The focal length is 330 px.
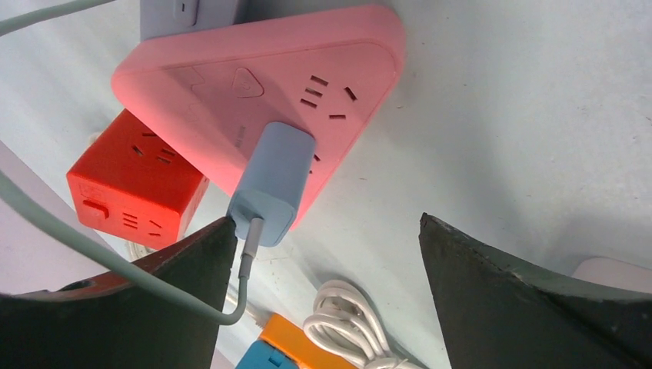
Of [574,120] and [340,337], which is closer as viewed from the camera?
[574,120]

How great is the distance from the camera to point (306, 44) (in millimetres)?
125

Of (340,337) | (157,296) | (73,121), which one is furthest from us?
(73,121)

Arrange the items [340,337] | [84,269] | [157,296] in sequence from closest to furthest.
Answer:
[157,296] < [340,337] < [84,269]

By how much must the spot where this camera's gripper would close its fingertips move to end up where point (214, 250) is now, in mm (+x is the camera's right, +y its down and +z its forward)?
(-42, 7, -28)

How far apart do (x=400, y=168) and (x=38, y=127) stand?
0.433 meters

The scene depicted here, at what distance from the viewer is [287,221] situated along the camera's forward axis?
139 millimetres

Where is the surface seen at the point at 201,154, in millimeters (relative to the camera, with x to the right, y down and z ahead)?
(-67, -17, 174)

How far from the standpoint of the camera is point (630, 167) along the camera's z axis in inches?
5.45

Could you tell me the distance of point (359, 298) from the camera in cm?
27.5

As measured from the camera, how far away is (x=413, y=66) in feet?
0.505

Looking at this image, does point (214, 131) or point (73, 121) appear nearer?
point (214, 131)

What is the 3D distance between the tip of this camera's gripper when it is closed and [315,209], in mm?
98

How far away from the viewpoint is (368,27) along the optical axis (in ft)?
0.397

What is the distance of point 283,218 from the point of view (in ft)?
0.455

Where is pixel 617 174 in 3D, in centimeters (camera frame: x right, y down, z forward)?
(12.6, -0.5, 14.3)

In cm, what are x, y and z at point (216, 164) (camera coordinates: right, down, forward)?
(-6.1, -1.2, 17.8)

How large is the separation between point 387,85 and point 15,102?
452mm

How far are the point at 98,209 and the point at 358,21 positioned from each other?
16.9cm

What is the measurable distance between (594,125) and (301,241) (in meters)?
0.210

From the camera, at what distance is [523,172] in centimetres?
16.1

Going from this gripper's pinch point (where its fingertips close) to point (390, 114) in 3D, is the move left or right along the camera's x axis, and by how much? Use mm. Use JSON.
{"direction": "right", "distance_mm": 33}

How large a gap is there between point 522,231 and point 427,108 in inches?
3.46

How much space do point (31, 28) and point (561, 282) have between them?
1.278 feet

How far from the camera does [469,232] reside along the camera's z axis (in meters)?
0.197

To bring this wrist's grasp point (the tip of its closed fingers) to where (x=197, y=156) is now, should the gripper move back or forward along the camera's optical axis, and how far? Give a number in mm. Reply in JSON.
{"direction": "forward", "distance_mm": 27}

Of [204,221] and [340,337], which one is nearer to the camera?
[340,337]
